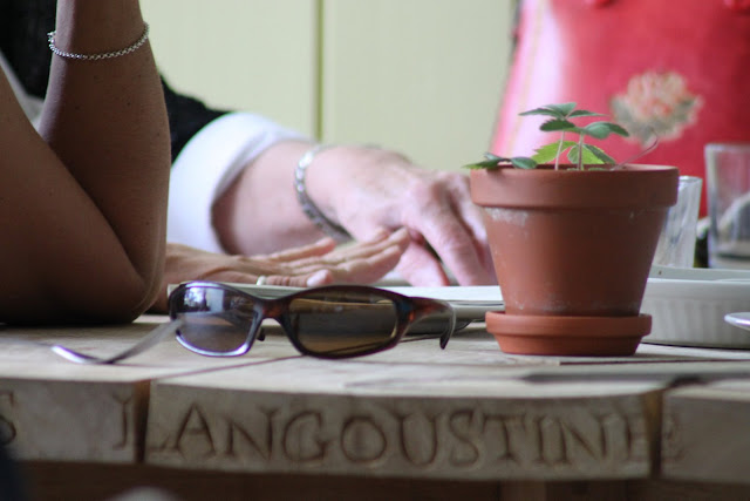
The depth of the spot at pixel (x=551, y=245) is 87 centimetres.
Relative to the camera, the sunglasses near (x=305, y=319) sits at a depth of 86 centimetres.
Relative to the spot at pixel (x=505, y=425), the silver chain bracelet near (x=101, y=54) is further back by 23 centimetres.
